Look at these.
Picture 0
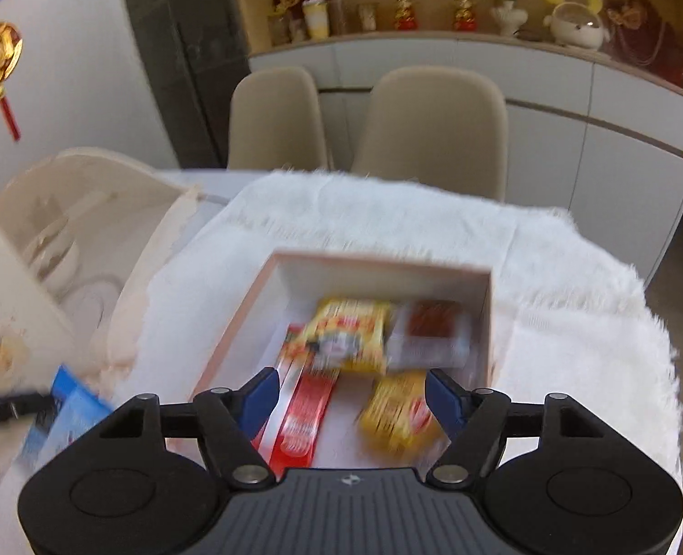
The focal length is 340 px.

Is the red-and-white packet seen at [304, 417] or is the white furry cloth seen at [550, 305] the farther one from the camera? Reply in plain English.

Looks like the white furry cloth.

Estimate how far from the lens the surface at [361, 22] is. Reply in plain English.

Somewhere near 41.6 in.

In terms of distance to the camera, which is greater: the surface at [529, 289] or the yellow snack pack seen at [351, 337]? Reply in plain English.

The surface at [529, 289] is more distant.

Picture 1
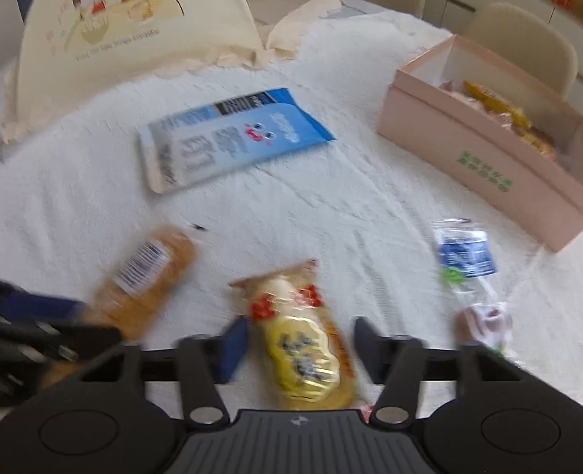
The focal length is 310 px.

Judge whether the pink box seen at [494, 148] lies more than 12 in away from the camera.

No.

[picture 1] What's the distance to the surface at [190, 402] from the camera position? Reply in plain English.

The depth is 2.3 in.

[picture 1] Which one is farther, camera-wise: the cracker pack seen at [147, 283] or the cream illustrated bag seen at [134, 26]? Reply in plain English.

The cream illustrated bag, I'd say.

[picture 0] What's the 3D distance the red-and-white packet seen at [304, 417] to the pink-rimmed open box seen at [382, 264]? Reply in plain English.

Roughly 6.3 in in a straight line.

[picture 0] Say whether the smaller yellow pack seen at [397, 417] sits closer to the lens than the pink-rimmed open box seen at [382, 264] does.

Yes.

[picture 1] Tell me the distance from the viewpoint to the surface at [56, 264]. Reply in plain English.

Roughly 7.5 in from the viewpoint.

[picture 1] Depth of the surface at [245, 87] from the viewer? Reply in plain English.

12.1 in from the camera.

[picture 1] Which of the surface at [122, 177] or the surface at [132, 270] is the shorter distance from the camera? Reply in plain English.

That's the surface at [132, 270].

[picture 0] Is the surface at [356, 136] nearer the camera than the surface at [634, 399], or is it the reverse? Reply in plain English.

The nearer one is the surface at [634, 399].

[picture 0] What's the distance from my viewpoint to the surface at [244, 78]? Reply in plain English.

Depth: 44.3 in.

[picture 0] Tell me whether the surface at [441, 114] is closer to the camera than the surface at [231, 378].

No.

